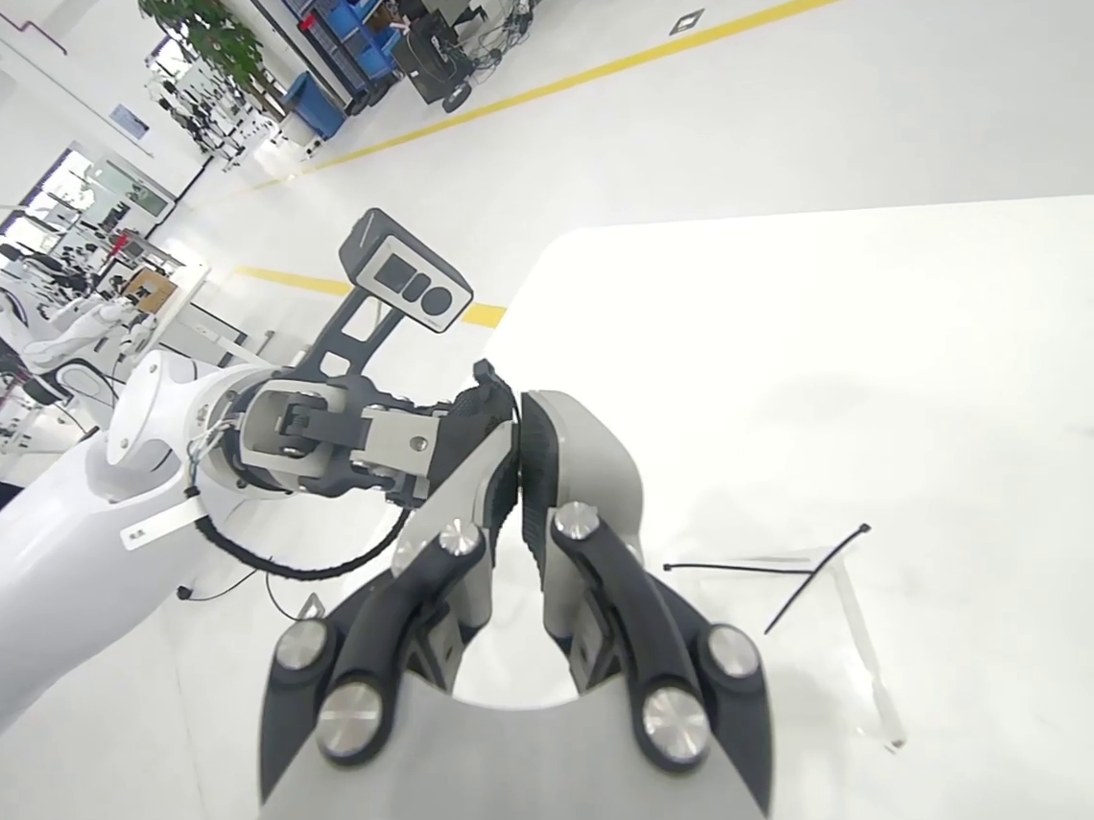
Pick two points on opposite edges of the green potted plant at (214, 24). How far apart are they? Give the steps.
Physical span ≈ 52.8 cm
Edge pixels: (192, 51), (228, 7)
Span in pixels = √((228 − 192)² + (51 − 7)²) = 57 px
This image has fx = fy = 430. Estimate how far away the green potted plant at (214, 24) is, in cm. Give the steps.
Depth = focal length × physical span ÷ span in pixels = 430 × 52.8 ÷ 57 = 398.3 cm
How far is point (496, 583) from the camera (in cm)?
40.5
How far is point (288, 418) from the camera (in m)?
0.158
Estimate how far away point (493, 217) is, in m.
2.151
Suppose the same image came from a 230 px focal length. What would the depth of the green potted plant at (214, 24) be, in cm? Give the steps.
Depth = focal length × physical span ÷ span in pixels = 230 × 52.8 ÷ 57 = 213.1 cm
